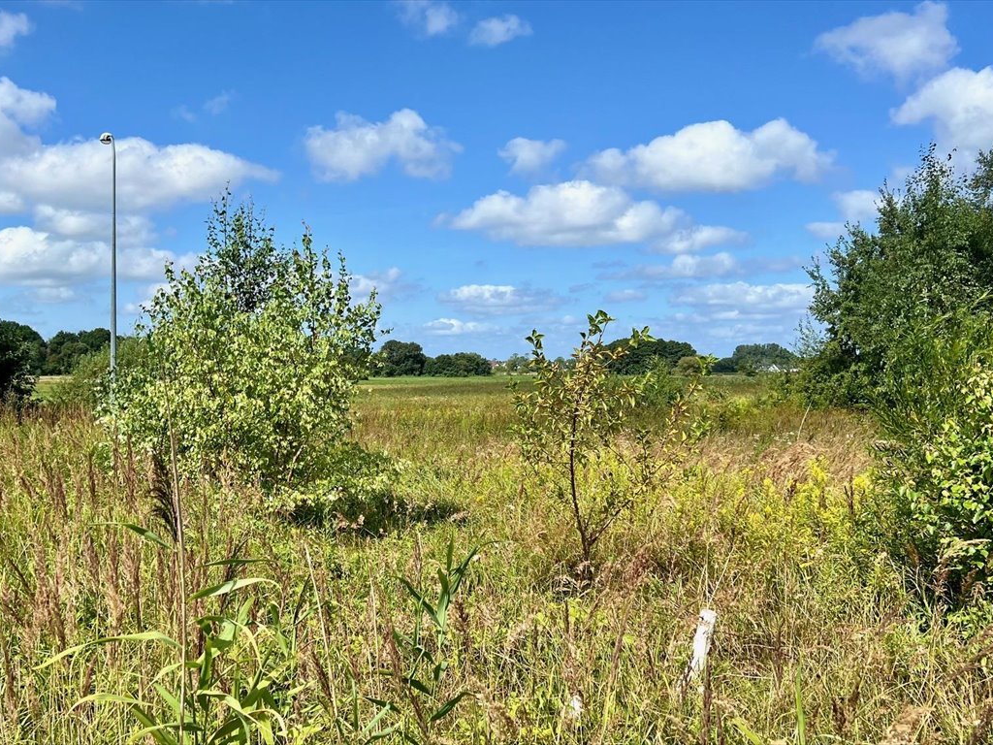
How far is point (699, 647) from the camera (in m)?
2.414
